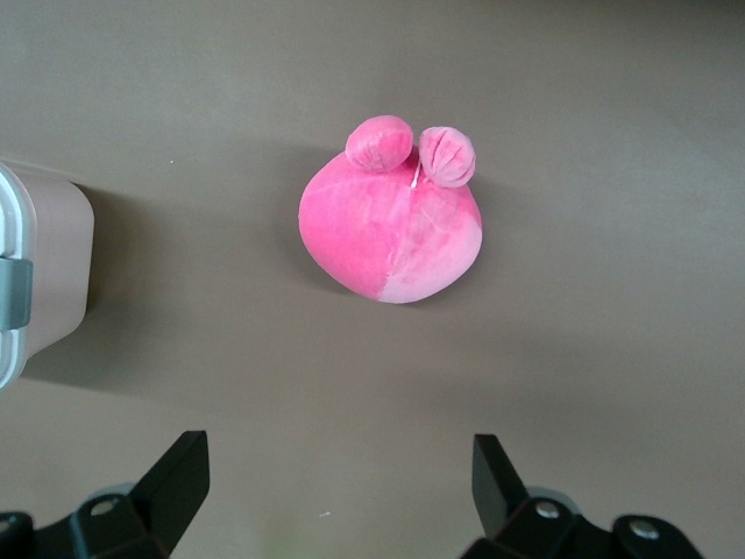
From the camera's view, to catch the lid before it topples sideways into the toy, put the support on its right or left side? Answer: right
Which direction, right or left, in the image should the lid be carried to place it onto the toy? Answer: right
